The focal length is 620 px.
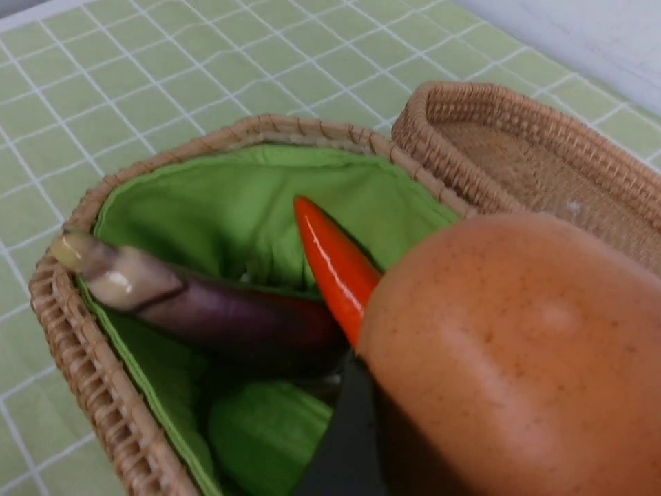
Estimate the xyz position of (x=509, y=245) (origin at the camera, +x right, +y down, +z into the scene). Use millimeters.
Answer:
(32, 0, 111)

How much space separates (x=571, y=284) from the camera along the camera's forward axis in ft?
0.345

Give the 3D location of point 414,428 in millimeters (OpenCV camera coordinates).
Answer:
(14, 30, 104)

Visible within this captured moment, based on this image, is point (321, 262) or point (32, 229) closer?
point (321, 262)

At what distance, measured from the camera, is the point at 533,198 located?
350 mm

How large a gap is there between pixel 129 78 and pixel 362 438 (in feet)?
1.593

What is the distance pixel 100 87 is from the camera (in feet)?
1.649

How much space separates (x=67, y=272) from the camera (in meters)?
0.225

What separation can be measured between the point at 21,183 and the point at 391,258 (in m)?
0.280

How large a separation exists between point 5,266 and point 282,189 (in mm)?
206

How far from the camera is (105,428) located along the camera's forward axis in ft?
0.659

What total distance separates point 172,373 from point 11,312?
159mm

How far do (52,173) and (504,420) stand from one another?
41.7 centimetres

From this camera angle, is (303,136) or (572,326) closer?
(572,326)

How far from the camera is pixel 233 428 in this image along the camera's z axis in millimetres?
266

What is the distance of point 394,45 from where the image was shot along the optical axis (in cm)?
54.8

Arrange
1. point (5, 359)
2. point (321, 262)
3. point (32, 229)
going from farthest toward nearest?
point (32, 229)
point (5, 359)
point (321, 262)

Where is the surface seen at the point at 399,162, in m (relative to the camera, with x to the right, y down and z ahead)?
(0.030, -0.037, 0.273)

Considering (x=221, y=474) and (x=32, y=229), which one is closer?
(x=221, y=474)

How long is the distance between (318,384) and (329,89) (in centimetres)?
28.7

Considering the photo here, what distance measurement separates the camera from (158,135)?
1.534ft

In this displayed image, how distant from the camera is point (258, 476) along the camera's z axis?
0.254 metres

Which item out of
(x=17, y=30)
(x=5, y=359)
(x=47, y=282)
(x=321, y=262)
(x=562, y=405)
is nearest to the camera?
(x=562, y=405)
